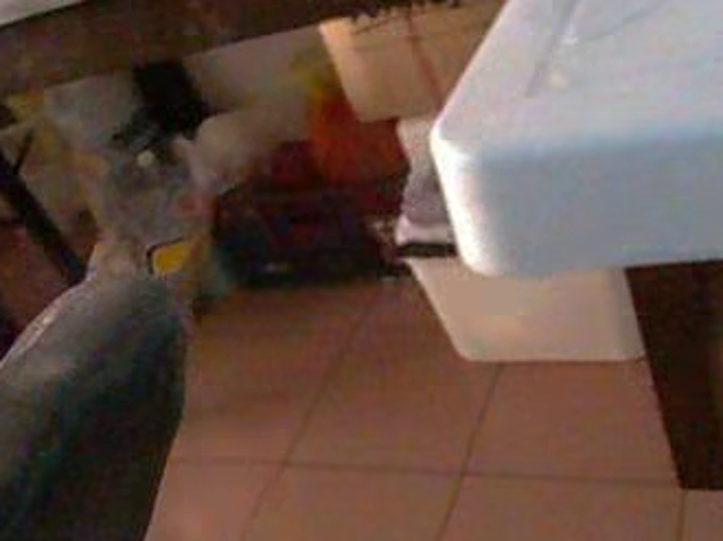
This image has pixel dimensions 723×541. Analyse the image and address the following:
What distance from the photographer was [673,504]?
0.983 meters

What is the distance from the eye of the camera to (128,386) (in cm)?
8.4

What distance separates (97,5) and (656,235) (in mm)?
733

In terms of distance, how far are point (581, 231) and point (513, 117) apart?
0.038m

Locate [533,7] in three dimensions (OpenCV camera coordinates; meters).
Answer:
(0.062, -0.094, 0.317)

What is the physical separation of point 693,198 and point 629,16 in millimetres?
88

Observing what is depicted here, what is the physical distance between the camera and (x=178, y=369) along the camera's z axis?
0.099m

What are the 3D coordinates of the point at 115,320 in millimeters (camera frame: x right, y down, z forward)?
(-24, 5, 87)

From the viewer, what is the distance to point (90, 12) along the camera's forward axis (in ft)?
2.810

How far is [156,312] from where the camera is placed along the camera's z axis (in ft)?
0.305

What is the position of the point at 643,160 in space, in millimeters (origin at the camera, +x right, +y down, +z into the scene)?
(70, -27, 219)

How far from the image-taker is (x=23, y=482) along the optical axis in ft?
0.217

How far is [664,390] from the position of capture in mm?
900

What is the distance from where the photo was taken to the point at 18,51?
93.0cm

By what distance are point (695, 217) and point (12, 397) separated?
0.612 ft

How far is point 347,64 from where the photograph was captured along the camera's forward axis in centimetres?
132.6
